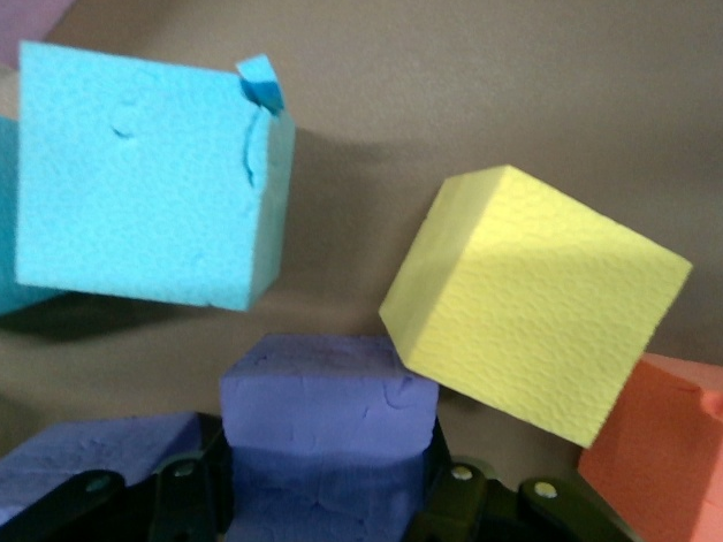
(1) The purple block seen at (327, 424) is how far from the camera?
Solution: About 119 mm from the camera.
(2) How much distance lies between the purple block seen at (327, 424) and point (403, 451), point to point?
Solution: My estimate is 22 mm.
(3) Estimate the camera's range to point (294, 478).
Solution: Close to 121 mm.
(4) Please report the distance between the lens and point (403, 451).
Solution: I'd say 121 mm.
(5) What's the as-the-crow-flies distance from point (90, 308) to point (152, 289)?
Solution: Roughly 80 mm.
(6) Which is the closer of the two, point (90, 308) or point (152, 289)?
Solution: The nearer one is point (152, 289).
